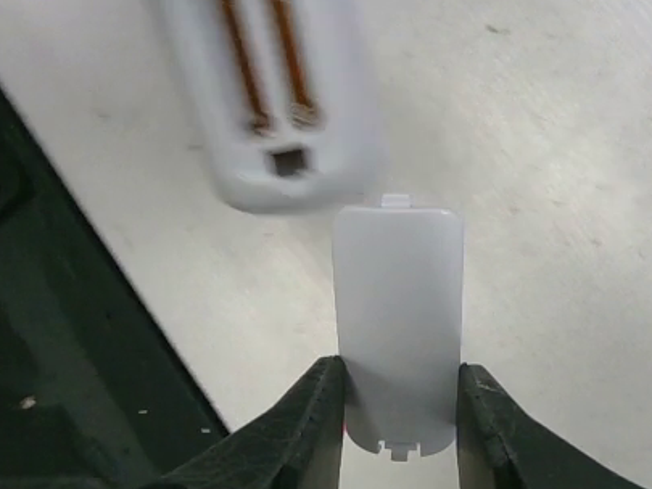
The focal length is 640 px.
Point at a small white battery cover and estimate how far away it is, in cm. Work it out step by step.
Position in the image: (400, 253)
Endpoints: (338, 328), (461, 328)
Span in pixels = 461 - 338 = 123 px
Real span ≈ 2.9 cm
Distance = focal length × real span / span in pixels = 640 × 2.9 / 123 = 15.1 cm
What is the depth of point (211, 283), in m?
0.312
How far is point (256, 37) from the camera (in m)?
0.138
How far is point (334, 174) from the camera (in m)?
0.154
